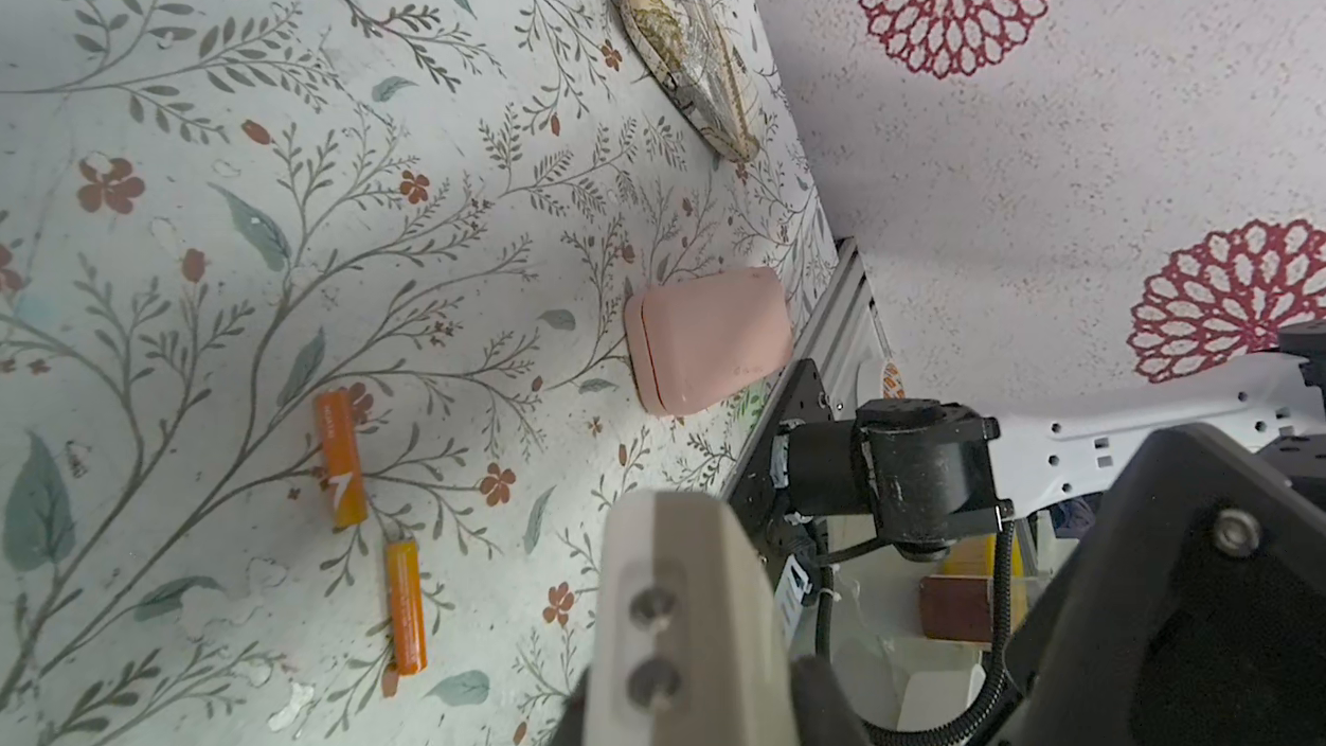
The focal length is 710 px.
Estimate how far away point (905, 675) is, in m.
0.686
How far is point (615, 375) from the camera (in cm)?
38.8
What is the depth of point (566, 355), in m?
0.358
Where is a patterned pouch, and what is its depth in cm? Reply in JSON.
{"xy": [670, 25], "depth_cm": 44.5}
